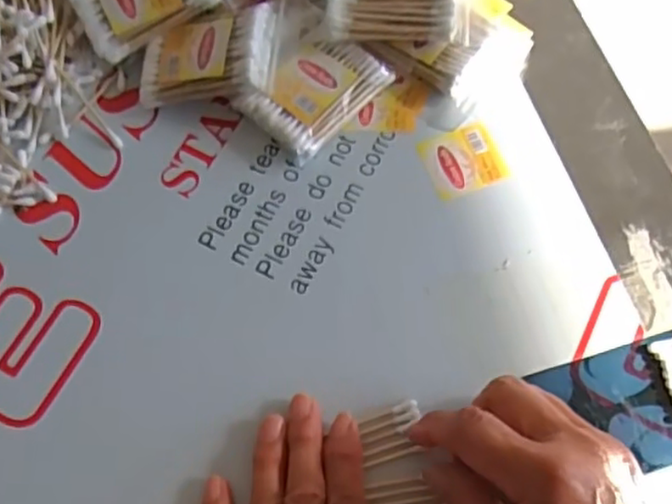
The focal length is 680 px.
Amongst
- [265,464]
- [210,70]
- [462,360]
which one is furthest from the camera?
[210,70]

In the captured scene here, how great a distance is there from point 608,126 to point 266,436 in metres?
0.261

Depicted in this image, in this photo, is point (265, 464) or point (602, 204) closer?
point (265, 464)

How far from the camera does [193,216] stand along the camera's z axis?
0.379m

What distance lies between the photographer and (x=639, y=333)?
13.71 inches

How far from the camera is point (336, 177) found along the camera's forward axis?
0.386 metres

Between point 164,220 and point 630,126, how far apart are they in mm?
274

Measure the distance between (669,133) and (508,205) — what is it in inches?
26.91

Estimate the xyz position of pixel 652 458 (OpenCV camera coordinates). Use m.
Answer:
(0.152, 0.099, 0.325)

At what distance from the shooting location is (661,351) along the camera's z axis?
341 mm

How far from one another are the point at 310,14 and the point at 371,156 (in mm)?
98

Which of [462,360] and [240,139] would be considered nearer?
[462,360]

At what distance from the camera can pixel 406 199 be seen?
1.249 feet

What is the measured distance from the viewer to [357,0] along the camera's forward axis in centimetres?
38.9

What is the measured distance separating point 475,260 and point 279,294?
0.107m

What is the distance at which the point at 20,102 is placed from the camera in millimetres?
394

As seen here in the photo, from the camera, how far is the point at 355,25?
1.267 ft

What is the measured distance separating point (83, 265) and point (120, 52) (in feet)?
0.420

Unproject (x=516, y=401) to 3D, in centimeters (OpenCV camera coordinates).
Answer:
(7.8, 6.5, 29.4)

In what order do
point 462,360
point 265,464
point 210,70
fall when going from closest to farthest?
1. point 265,464
2. point 462,360
3. point 210,70

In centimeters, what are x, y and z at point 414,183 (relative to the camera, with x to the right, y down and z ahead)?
(4.5, -3.9, 38.4)

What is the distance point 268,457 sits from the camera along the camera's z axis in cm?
31.6
